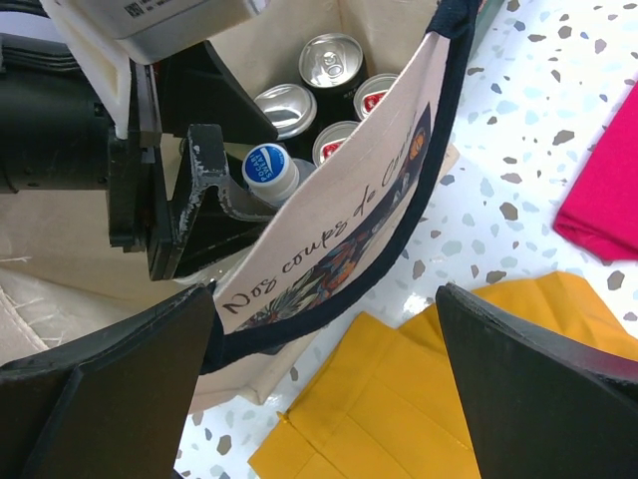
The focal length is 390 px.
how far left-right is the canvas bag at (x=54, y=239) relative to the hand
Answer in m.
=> left: 0.181
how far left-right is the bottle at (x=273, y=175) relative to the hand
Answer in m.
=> left: 0.029
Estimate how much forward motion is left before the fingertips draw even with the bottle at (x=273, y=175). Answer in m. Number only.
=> 0.094
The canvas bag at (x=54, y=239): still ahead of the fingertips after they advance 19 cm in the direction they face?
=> Nope.
